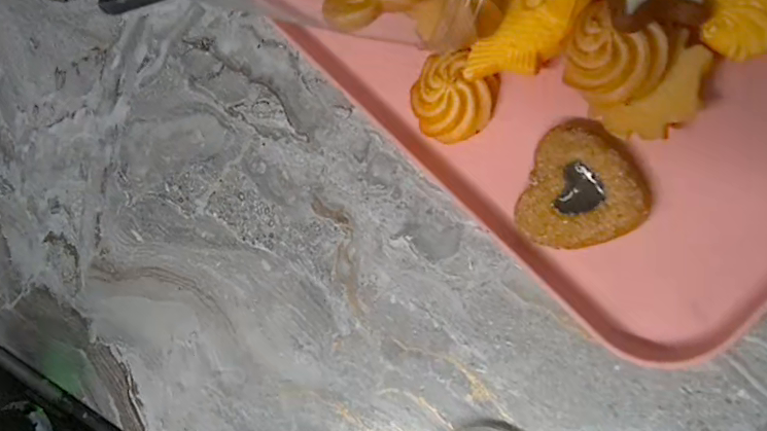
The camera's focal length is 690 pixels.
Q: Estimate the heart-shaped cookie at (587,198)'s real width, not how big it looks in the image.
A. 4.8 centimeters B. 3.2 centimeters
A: A
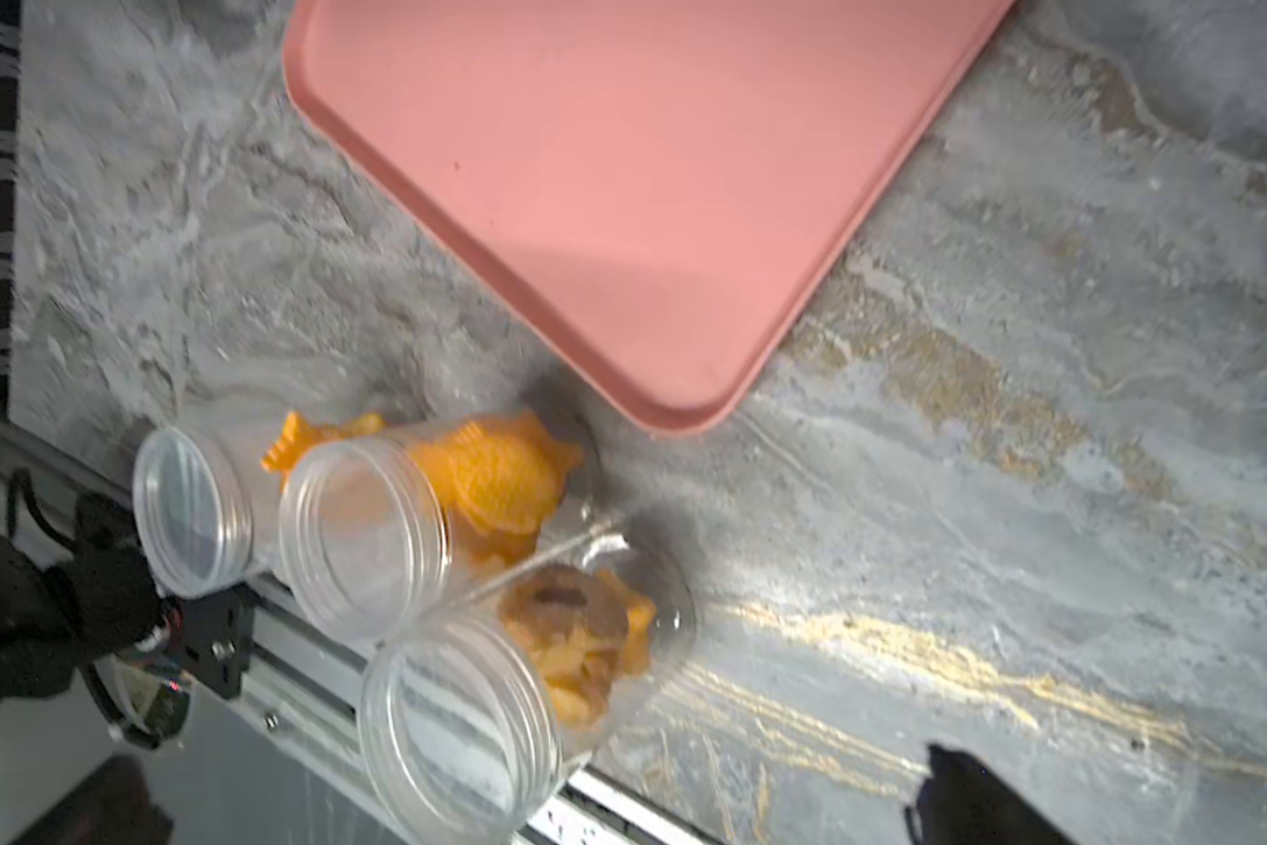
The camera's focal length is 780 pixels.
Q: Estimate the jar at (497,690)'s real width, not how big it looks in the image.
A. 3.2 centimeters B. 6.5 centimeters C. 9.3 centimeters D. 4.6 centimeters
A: B
